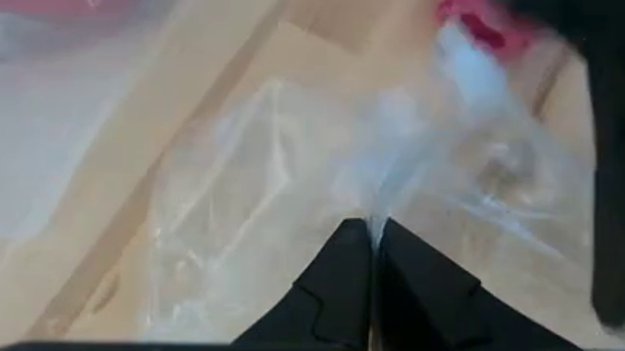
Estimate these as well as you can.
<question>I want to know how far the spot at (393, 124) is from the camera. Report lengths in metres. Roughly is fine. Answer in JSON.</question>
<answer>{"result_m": 0.23}</answer>
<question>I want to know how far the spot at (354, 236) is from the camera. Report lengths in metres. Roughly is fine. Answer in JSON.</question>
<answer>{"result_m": 0.10}</answer>
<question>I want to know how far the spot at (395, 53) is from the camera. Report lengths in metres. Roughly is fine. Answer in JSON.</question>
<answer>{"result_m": 0.23}</answer>
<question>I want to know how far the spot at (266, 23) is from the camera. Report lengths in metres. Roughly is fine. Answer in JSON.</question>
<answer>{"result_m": 0.25}</answer>
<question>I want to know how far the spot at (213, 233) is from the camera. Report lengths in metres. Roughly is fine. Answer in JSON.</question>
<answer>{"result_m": 0.23}</answer>
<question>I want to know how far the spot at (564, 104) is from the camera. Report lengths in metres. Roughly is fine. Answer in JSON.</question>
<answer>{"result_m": 0.22}</answer>
